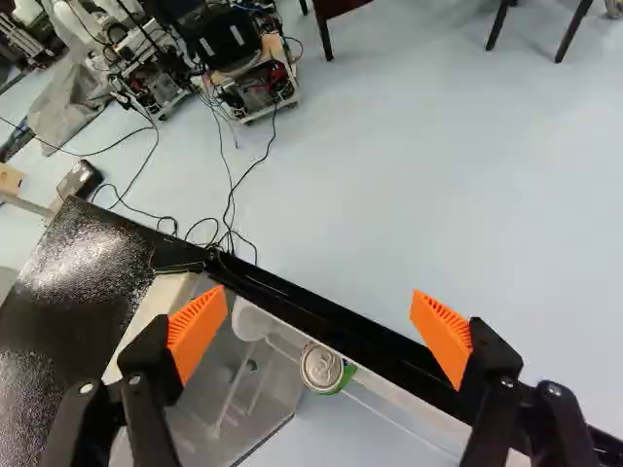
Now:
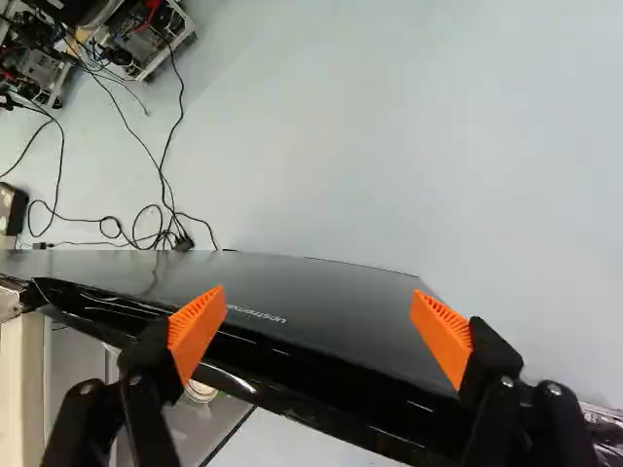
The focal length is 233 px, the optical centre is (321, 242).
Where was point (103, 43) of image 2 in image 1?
[225, 87]
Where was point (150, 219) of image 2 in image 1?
[206, 229]
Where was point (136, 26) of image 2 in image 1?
[259, 85]
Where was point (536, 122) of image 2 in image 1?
[581, 243]
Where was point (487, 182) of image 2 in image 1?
[530, 284]
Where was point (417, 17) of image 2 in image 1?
[483, 136]
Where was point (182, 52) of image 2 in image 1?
[283, 112]
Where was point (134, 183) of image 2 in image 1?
[204, 196]
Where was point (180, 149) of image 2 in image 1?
[255, 181]
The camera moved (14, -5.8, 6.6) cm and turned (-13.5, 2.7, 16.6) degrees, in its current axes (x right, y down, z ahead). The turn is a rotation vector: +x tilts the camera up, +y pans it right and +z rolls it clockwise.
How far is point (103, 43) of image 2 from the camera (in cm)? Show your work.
Same point in image 1: (225, 87)
Lens distortion: too large to triangulate
Depth: about 110.4 cm
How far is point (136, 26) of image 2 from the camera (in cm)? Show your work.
Same point in image 1: (259, 85)
Lens distortion: too large to triangulate
Depth: about 104.4 cm
